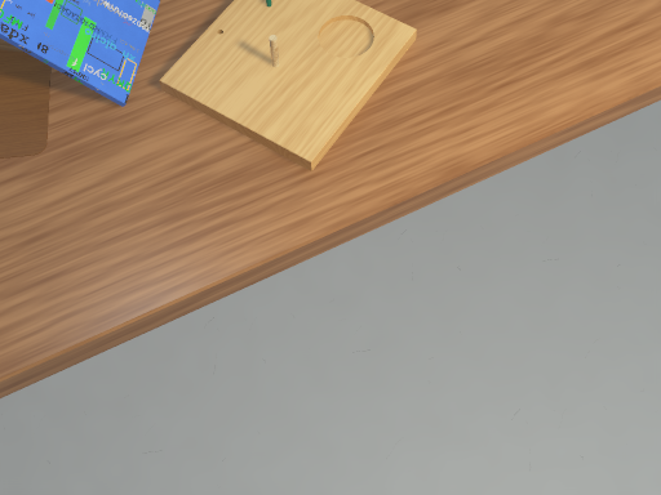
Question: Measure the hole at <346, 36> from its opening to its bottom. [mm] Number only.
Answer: 6

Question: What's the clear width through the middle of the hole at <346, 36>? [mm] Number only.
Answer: 49

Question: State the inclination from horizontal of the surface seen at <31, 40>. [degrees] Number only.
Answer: 41

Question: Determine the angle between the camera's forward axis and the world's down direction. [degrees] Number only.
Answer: 29

